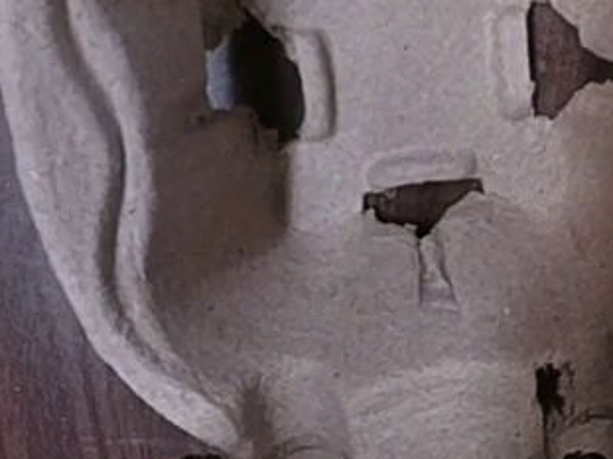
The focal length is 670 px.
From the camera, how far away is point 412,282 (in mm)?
109

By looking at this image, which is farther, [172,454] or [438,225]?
[172,454]

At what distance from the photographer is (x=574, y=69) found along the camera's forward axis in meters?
0.11

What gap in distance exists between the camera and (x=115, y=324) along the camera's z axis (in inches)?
3.37

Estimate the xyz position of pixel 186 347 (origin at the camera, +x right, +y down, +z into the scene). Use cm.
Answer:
(-1.7, 1.6, 9.1)

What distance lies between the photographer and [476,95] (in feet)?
0.37

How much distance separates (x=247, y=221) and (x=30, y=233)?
0.181 feet

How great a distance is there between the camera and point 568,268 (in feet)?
0.34

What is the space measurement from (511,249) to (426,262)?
0.048 feet

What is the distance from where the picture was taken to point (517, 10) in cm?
10.5

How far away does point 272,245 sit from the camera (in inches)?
4.50

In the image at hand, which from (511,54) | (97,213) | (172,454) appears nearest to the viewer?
(97,213)

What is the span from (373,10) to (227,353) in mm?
61

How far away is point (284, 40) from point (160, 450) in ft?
0.32

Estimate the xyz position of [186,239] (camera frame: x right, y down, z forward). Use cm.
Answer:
(-1.7, 0.2, 9.5)

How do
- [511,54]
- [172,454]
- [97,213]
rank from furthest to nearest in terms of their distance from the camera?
[172,454] > [511,54] > [97,213]

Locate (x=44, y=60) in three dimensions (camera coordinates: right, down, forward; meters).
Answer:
(-0.031, -0.019, 0.073)

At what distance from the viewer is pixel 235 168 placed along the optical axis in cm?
10.8

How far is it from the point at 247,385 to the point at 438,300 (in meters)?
0.03

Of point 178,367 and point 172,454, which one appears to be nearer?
point 178,367

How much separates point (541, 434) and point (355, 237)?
46 mm

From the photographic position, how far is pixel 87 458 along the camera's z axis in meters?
0.15

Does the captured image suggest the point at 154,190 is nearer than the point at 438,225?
Yes
